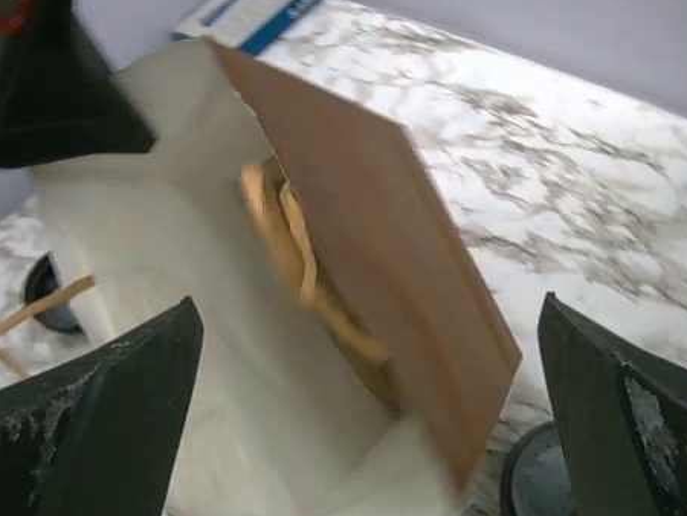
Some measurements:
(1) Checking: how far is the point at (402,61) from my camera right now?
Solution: 28.7 in.
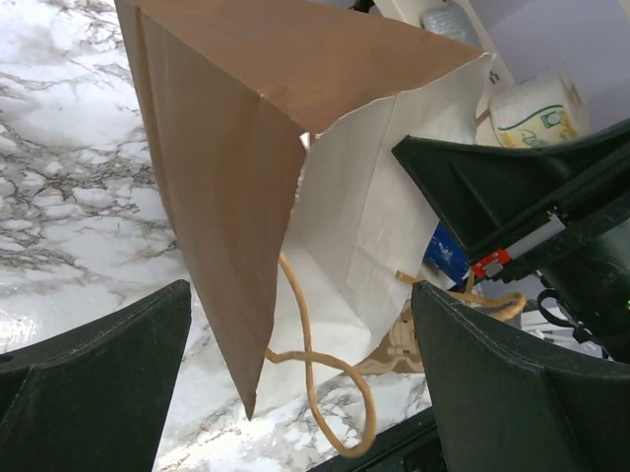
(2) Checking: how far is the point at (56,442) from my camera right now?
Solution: 2.8 in.
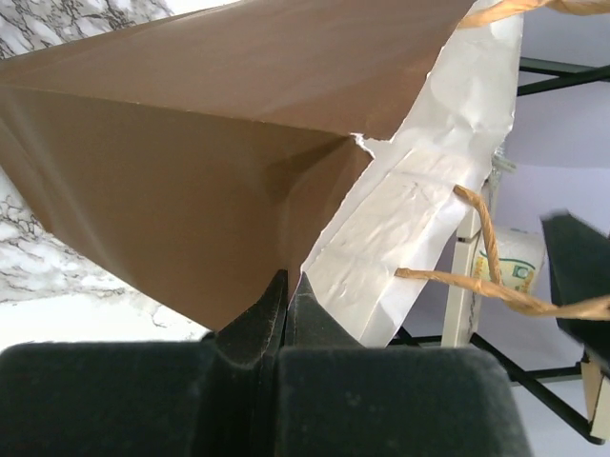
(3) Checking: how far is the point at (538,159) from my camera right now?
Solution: 34.6 in.
